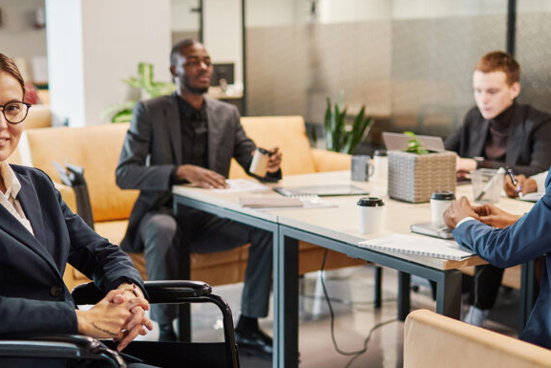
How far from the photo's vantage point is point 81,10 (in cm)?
607

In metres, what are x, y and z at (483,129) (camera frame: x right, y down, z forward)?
(1.01, -0.26, 4.17)

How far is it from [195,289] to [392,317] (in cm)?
255

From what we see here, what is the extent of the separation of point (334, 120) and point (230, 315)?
483cm

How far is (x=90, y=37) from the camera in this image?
6118 millimetres

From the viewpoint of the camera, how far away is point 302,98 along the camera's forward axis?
299 inches

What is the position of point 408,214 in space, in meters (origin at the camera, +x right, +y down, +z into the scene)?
(0.47, 0.11, 3.01)

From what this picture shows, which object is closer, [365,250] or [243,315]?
[365,250]

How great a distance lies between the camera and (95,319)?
6.02 feet

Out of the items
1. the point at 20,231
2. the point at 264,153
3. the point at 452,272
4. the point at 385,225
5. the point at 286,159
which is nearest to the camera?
the point at 20,231

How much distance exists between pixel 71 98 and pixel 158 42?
0.79 meters

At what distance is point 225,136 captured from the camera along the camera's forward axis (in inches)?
158

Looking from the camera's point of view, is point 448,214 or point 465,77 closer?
point 448,214

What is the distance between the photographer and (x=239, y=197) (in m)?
3.32

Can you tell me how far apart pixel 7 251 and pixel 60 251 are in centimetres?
21

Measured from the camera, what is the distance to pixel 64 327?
68.6 inches

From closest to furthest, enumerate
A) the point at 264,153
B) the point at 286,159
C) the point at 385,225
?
the point at 385,225, the point at 264,153, the point at 286,159

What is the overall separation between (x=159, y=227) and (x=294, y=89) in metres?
4.27

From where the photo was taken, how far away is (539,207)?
2.02 metres

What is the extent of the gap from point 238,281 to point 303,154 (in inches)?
48.8

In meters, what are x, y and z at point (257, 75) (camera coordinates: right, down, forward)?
(-0.18, -1.04, 8.07)

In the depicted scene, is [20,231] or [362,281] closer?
[20,231]

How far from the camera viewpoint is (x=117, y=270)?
206 cm
